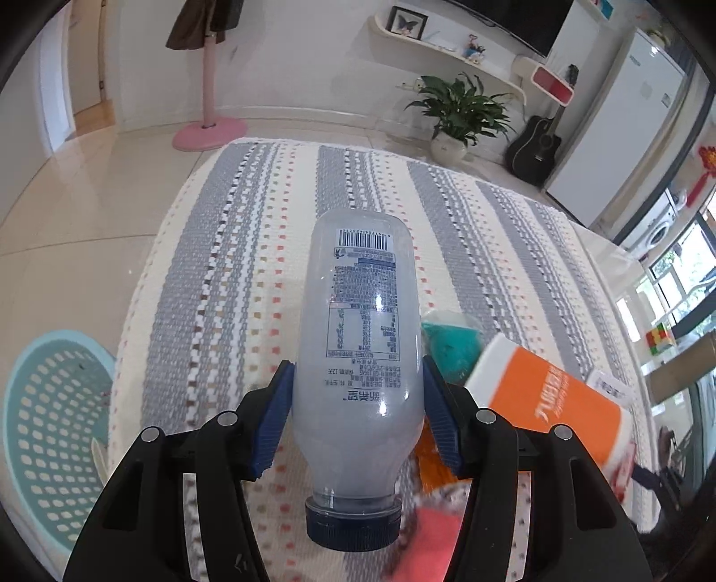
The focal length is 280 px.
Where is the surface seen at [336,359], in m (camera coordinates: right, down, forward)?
(-0.008, 0.023, 0.101)

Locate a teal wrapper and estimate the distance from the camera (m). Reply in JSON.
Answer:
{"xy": [452, 349], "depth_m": 0.173}

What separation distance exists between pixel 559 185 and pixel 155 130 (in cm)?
261.6

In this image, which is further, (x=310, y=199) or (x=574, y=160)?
(x=574, y=160)

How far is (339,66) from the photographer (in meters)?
1.033

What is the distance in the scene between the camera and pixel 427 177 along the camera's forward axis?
0.344 m

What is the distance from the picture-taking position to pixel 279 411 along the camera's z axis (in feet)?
0.304

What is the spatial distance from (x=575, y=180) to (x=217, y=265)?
217.9 centimetres

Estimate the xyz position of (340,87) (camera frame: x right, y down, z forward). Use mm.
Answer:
(-94, -1095, 1145)

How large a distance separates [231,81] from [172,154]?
51.3cm

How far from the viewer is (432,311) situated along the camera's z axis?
0.722 ft

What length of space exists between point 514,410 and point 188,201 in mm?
317

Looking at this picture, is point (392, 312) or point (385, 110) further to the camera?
point (385, 110)

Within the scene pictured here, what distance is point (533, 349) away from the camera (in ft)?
0.742

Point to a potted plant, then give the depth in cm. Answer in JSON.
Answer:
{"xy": [457, 117], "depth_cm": 100.7}

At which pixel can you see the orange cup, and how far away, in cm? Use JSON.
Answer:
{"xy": [555, 403], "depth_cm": 11.8}

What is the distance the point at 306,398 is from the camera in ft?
0.321

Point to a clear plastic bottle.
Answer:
(363,314)

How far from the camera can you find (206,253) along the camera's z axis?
0.197m

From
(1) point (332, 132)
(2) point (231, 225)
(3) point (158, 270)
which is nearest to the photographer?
(3) point (158, 270)

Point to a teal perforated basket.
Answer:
(49, 430)

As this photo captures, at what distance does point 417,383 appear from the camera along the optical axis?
0.105 metres
